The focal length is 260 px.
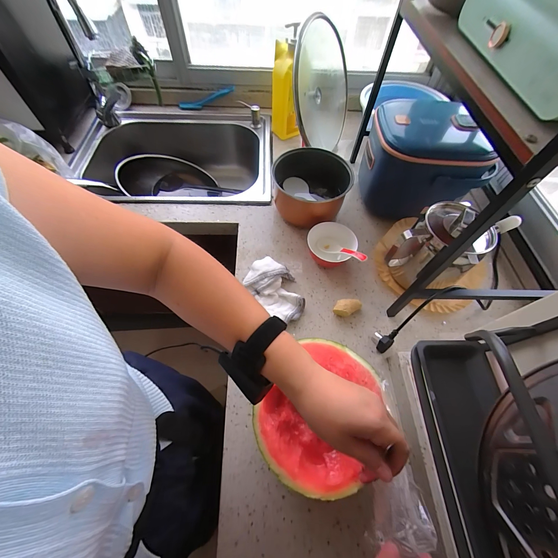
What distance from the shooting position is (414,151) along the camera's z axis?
541mm

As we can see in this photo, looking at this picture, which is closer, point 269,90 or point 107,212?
point 107,212

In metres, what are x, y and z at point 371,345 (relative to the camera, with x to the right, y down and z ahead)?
(0.188, 0.135, 0.526)

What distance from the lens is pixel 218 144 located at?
0.983 metres

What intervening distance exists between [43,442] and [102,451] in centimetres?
4.0

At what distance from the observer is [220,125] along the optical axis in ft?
3.019

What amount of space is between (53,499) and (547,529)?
0.328 meters

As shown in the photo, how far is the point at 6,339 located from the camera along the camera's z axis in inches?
5.65

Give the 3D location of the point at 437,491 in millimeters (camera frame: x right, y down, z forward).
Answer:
(229, 308, 373)

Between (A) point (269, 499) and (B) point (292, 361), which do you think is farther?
(A) point (269, 499)

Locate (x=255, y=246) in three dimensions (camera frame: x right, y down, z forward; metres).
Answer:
(-0.059, -0.081, 0.639)

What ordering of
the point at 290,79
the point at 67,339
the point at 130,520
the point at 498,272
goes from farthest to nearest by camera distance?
the point at 290,79 → the point at 498,272 → the point at 130,520 → the point at 67,339

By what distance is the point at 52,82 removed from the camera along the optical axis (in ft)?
2.664

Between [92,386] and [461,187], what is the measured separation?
73.5 cm

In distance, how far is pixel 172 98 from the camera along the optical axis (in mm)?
909

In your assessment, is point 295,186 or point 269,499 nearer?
point 269,499

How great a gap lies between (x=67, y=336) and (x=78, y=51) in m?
0.952

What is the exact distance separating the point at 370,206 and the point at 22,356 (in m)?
0.741

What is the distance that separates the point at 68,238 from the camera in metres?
0.233

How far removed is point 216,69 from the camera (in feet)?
2.848

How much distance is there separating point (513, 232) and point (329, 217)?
1.498 feet

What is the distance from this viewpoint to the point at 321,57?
2.514ft

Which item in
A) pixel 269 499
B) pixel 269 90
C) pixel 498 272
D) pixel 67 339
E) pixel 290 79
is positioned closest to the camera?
pixel 67 339
